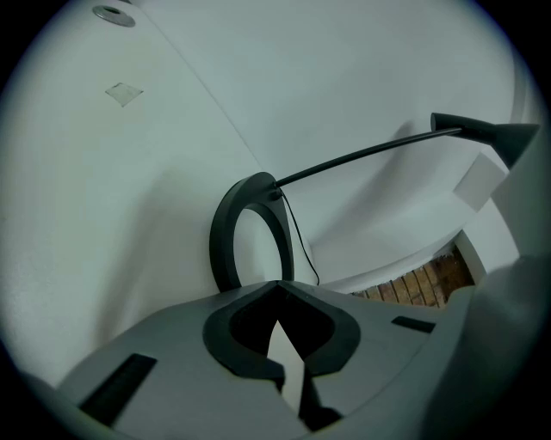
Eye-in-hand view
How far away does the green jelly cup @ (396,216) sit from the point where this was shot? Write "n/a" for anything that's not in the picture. n/a
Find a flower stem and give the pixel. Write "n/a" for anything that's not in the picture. n/a
how about the stem @ (362,154), is it farther than 400 millimeters from the camera
Write "n/a" for anything that's not in the picture. No
